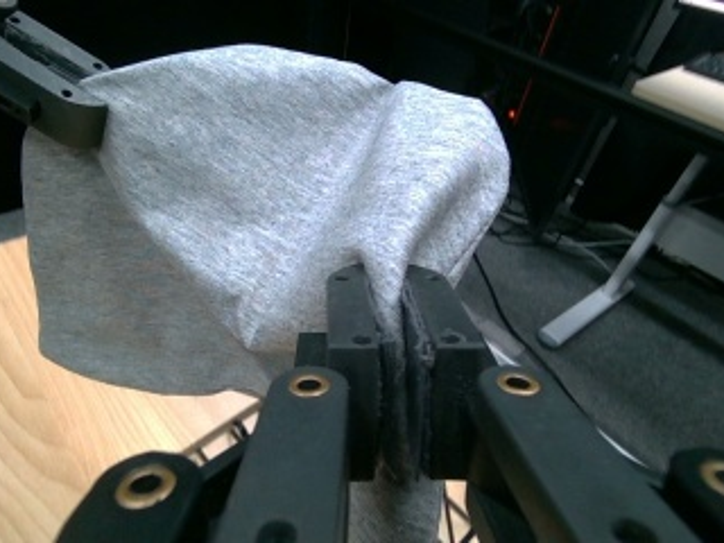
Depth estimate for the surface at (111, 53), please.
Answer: 52.6 inches.
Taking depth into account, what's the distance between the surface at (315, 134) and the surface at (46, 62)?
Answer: 3.8 inches.
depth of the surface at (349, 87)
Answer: 7.2 inches.
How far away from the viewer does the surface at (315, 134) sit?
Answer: 7.2 inches.
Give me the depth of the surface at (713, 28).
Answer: 54.5 inches.
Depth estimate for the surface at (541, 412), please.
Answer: 2.6 inches.
